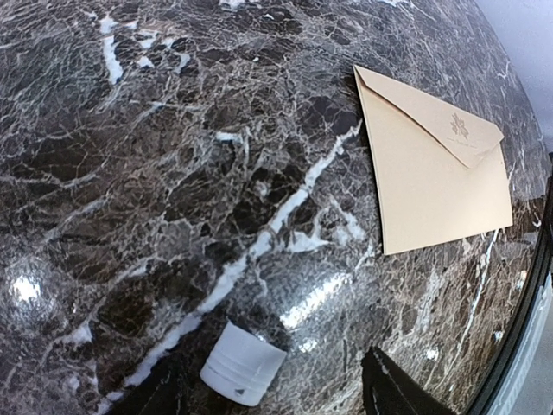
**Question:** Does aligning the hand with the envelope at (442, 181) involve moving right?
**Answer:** yes

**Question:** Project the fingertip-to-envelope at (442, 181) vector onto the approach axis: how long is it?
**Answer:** Approximately 11cm.

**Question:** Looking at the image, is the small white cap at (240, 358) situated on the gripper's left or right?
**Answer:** Should be left.

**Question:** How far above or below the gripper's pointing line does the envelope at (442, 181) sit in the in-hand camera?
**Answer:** Just 3cm up.

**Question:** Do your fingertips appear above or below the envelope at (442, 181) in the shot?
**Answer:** The fingertips appear below the envelope at (442, 181) in the shot.

